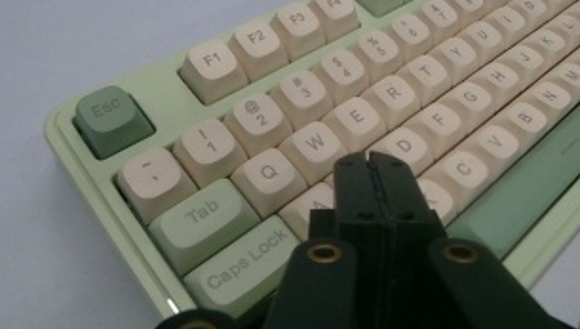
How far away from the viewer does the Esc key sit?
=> 13.1 centimetres
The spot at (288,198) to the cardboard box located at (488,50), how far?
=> I don't see a cardboard box.
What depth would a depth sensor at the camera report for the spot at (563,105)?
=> 15.1 centimetres
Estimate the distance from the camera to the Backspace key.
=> I can't find the Backspace key in this picture.
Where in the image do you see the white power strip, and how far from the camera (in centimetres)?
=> I can't answer that: there isn't a white power strip in the photo.
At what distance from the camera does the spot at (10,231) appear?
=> 15.0 centimetres
